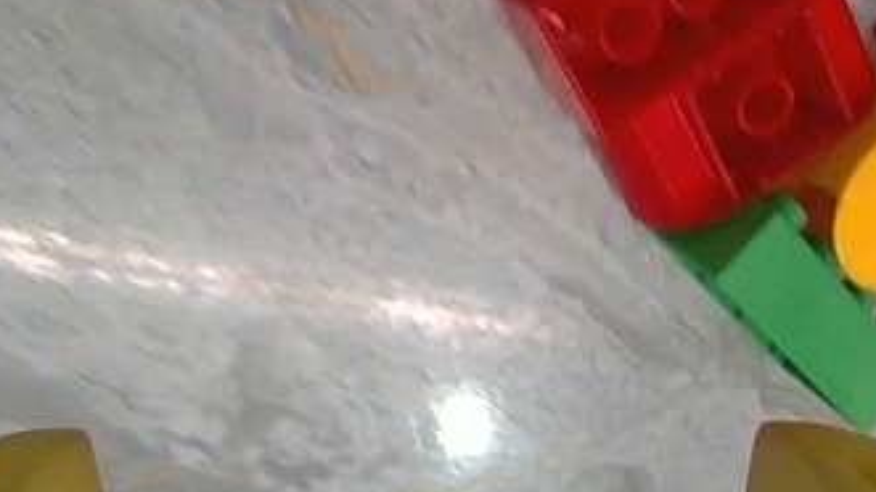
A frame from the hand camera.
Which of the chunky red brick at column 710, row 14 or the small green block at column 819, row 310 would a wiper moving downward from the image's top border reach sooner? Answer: the chunky red brick
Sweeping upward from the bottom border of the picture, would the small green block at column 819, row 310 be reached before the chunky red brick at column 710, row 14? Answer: yes
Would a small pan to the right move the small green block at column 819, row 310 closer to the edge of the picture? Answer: no
